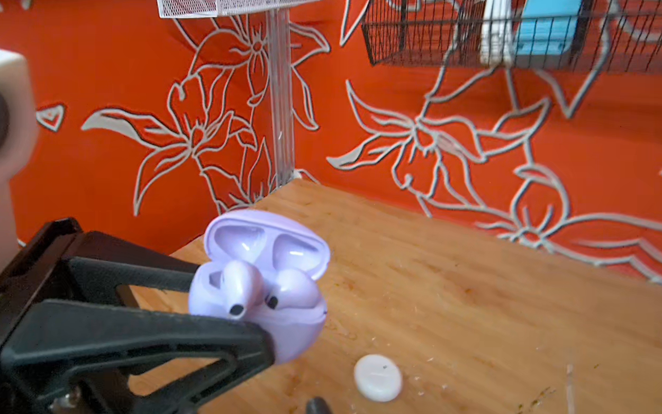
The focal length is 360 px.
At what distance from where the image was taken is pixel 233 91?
2.348 ft

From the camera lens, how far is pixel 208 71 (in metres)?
0.648

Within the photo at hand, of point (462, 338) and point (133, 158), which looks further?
point (133, 158)

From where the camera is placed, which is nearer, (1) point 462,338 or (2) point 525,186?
(1) point 462,338

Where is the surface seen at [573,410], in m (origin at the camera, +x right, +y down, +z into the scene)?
(0.231, 0.189, 0.411)

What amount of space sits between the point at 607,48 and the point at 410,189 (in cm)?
32.8

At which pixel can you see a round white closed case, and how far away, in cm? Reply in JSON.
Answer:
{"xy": [377, 377], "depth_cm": 39.9}

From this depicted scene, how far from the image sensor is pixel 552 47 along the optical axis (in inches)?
17.21

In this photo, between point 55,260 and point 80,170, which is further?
point 80,170

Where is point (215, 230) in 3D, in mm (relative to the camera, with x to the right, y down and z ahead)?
(-43, 8, 126)

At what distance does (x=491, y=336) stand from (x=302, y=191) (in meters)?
0.454

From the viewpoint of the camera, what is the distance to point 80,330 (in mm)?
95

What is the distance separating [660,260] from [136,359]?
0.712 meters

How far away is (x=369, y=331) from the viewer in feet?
1.568

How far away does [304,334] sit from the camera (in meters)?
0.124

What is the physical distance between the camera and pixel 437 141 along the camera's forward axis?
701mm

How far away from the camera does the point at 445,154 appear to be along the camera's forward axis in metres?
0.702

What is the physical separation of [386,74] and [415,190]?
0.706 feet
